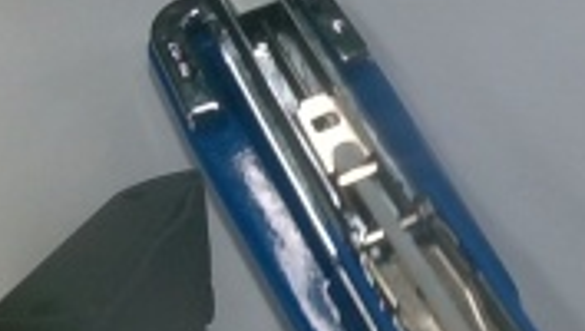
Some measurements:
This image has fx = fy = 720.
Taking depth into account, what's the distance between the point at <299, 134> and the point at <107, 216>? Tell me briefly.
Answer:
Close to 8.5 cm.
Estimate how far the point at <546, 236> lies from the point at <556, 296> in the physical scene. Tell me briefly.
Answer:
Close to 1.7 cm.
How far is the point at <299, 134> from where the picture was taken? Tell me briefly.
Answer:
The camera is 16.8 cm from the point at <299, 134>.
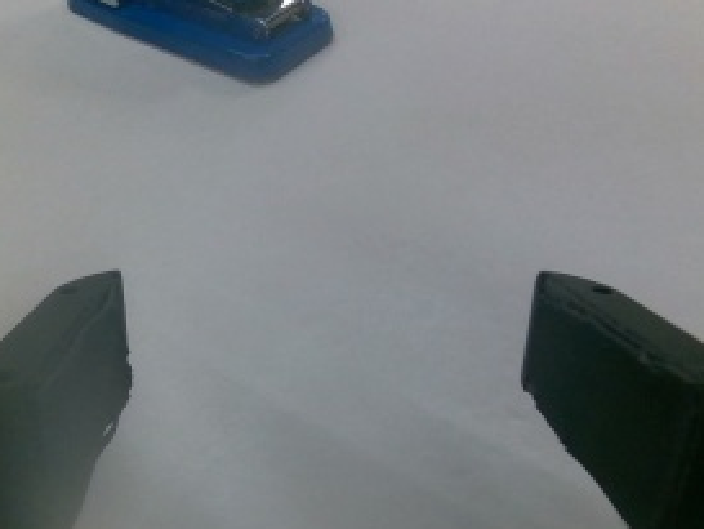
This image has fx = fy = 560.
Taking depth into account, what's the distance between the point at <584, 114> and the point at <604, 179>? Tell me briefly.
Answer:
Close to 3.3 cm.
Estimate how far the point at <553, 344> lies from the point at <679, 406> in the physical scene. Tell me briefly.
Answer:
Close to 2.3 cm.
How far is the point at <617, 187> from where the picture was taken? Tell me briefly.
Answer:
The camera is 18.2 cm from the point at <617, 187>.
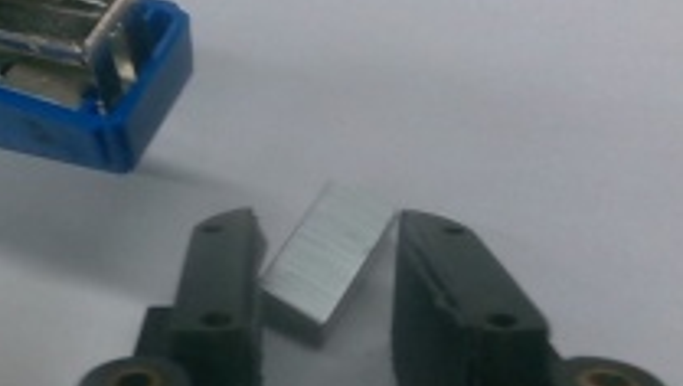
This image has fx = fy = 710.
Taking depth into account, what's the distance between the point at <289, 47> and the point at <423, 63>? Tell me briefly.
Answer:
Close to 2.7 cm.
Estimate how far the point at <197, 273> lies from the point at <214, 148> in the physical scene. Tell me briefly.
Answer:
Close to 5.3 cm.
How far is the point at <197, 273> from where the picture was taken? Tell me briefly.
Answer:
The camera is 8.1 cm from the point at <197, 273>.
